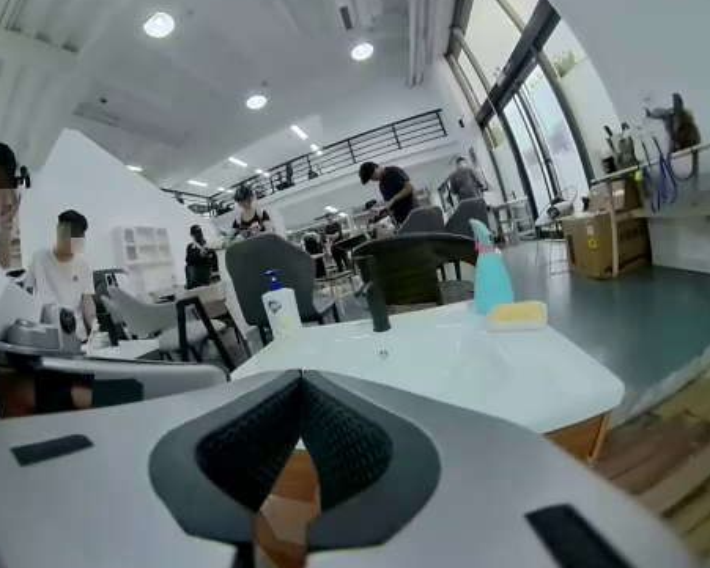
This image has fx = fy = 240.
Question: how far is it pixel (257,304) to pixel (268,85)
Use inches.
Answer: 246.0 inches

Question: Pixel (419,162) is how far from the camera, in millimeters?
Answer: 5448 millimeters

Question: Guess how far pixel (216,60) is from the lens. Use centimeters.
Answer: 313.5 centimeters

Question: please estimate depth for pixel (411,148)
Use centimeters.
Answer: 533.7 centimeters

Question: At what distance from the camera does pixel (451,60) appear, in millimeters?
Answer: 3843 millimeters

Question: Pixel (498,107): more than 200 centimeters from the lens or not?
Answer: yes

